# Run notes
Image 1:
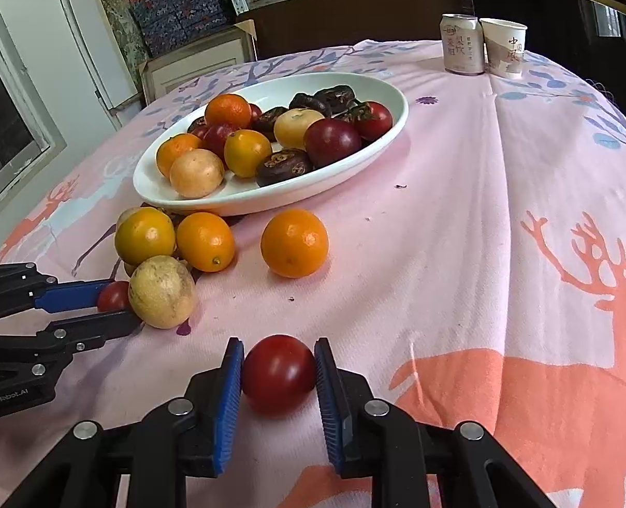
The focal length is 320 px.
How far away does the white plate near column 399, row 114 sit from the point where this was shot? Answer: About 0.225 metres
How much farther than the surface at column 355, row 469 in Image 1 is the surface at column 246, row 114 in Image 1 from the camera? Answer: About 0.209 metres
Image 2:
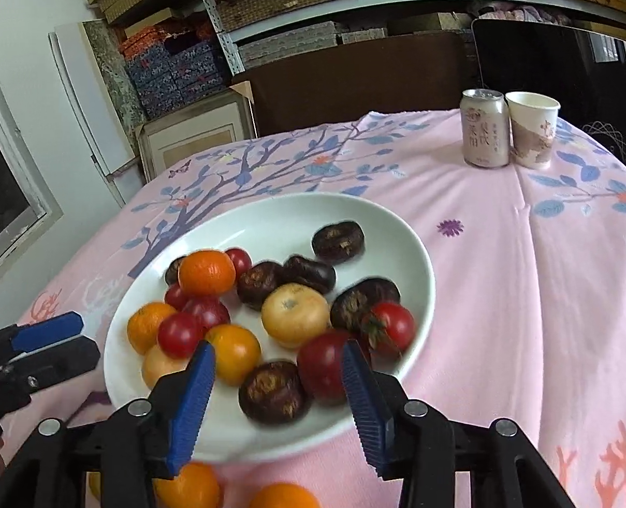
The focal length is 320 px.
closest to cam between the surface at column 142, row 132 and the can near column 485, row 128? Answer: The can near column 485, row 128
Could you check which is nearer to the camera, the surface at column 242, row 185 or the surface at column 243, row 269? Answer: The surface at column 243, row 269
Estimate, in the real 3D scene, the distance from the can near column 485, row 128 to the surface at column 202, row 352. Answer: About 0.373 metres
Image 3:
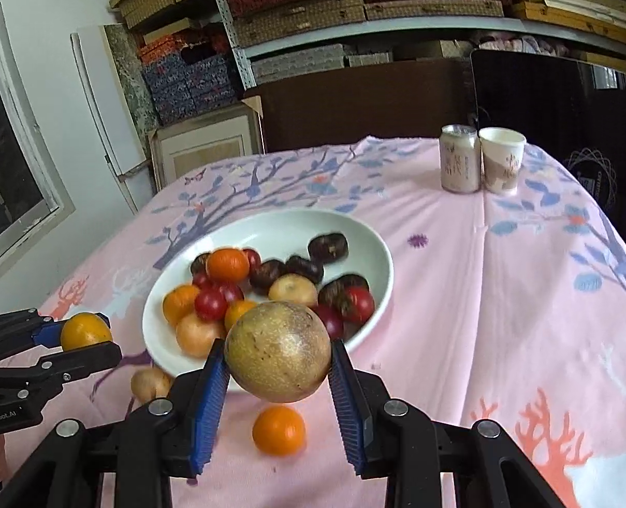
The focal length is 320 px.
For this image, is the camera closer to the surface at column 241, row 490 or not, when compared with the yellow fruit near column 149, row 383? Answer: Yes
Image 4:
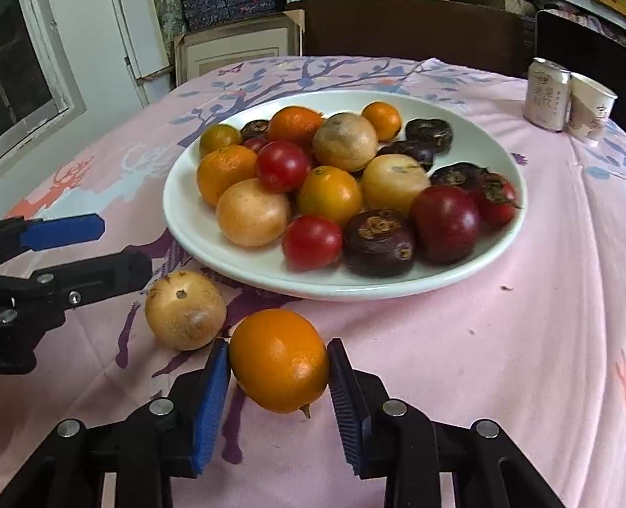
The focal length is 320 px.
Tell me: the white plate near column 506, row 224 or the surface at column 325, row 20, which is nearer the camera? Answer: The white plate near column 506, row 224
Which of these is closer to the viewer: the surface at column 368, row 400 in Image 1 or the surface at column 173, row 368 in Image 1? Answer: The surface at column 368, row 400 in Image 1
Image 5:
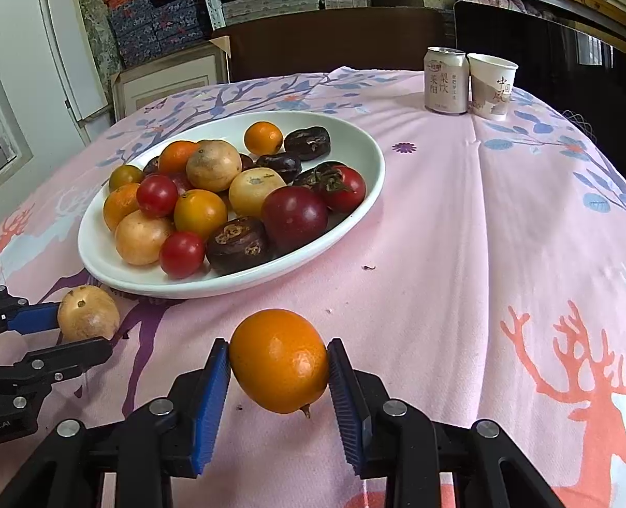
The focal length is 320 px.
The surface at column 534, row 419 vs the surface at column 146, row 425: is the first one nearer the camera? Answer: No
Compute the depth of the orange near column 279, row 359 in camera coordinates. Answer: About 0.103 metres
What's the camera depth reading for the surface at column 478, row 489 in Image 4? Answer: About 0.051 metres
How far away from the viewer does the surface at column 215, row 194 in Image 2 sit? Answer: About 0.467 metres
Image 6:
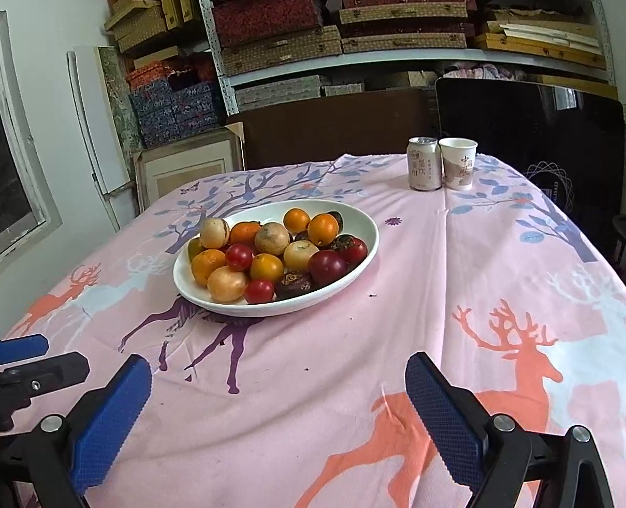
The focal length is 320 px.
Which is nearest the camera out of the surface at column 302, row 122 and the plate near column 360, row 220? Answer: The plate near column 360, row 220
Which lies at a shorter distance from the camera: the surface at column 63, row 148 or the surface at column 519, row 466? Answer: The surface at column 519, row 466
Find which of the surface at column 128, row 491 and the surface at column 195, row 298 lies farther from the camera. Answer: The surface at column 195, row 298
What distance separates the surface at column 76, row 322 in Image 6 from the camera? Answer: About 0.346 metres
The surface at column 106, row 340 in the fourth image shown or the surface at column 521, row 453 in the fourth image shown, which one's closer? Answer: The surface at column 521, row 453 in the fourth image shown
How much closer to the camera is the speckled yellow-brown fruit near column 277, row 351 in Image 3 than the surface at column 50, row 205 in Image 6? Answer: 0.996 metres
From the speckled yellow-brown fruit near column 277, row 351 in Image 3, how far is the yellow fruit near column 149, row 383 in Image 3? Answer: About 0.189 metres
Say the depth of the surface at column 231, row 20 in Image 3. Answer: About 1.052 metres
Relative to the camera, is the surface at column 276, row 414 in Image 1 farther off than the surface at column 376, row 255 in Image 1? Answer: No
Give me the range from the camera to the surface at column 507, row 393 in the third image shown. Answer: About 0.186 metres
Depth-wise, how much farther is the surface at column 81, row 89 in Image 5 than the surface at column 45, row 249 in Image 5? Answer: About 0.806 metres
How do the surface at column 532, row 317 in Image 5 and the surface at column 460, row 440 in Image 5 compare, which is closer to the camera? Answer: The surface at column 460, row 440 in Image 5
